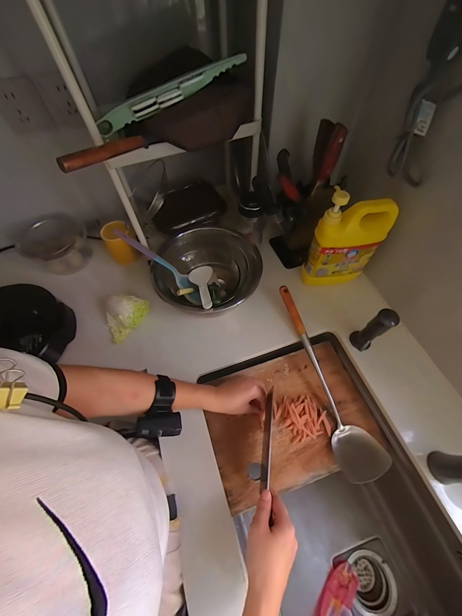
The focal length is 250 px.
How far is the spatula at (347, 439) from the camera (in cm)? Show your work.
Opposite edges: (279, 287), (389, 469)
Actual span ≈ 45.9 cm
Apparent span = √((389 - 279)² + (469 - 287)²) = 213 px
Depth = focal length · actual span / apparent span = 250 · 45.9 / 213 = 53.9 cm
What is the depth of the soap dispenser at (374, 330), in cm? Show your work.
Opposite edges: (352, 346), (396, 312)
Actual span ≈ 11.3 cm
Apparent span = √((396 - 352)² + (346 - 312)²) = 56 px
Depth = focal length · actual span / apparent span = 250 · 11.3 / 56 = 50.4 cm
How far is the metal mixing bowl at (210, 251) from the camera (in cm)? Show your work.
Opposite edges: (150, 271), (262, 271)
Actual span ≈ 27.7 cm
Apparent span = 262 - 150 = 112 px
Depth = focal length · actual span / apparent span = 250 · 27.7 / 112 = 61.8 cm
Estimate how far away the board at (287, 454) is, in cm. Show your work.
Opposite edges: (213, 451), (358, 389)
Actual span ≈ 34.2 cm
Apparent span = √((358 - 213)² + (451 - 389)²) = 158 px
Depth = focal length · actual span / apparent span = 250 · 34.2 / 158 = 54.1 cm
